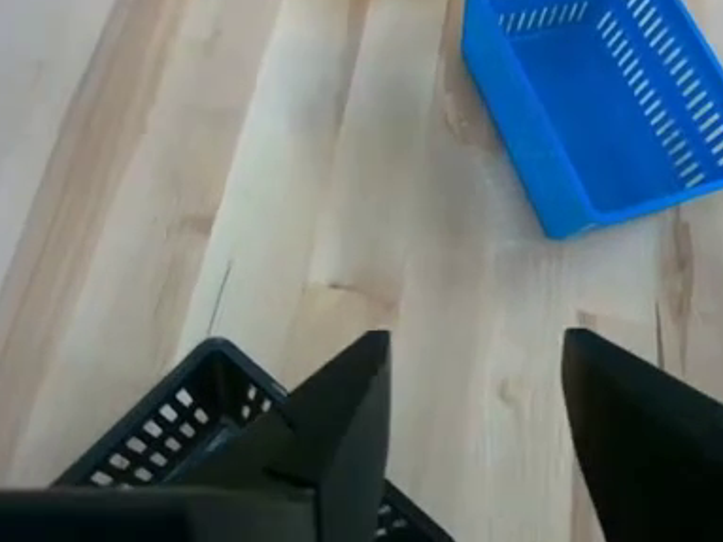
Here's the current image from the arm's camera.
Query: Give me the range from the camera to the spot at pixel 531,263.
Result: 11.6 inches.
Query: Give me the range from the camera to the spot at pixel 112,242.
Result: 10.7 inches.
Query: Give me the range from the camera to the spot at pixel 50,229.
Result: 10.6 inches.
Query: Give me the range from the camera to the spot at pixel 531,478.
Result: 10.1 inches.
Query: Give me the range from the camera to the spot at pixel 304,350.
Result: 10.5 inches.
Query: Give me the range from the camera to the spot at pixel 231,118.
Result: 11.9 inches.
